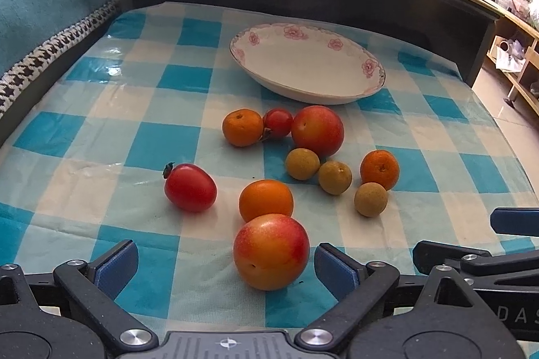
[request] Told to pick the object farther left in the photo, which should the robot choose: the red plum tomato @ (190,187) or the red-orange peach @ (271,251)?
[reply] the red plum tomato
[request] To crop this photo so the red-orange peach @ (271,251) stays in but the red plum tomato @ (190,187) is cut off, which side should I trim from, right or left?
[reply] left
